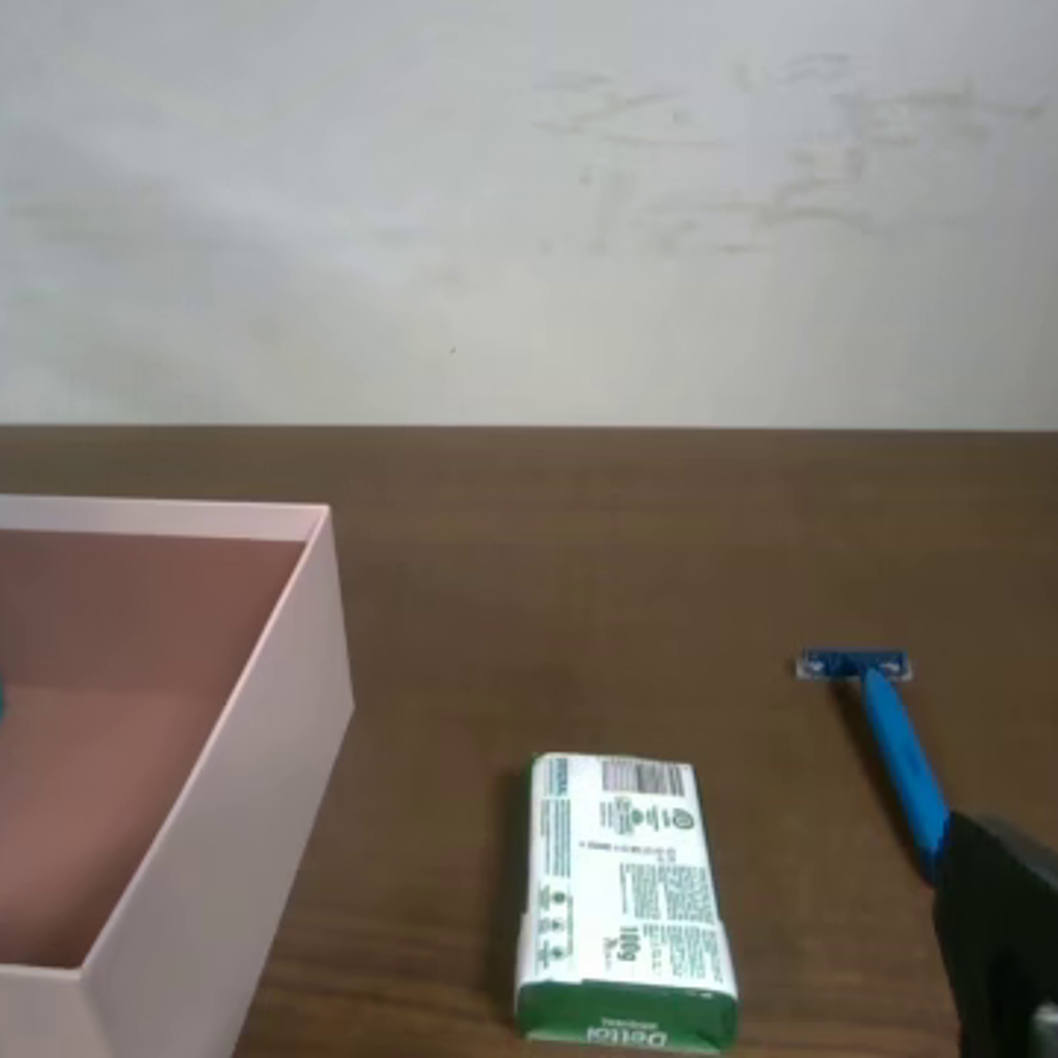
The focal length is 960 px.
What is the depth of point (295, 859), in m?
0.312
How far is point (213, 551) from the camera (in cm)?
35.2
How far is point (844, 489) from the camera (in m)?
0.531
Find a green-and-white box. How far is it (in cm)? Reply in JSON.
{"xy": [624, 953], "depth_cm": 24.7}
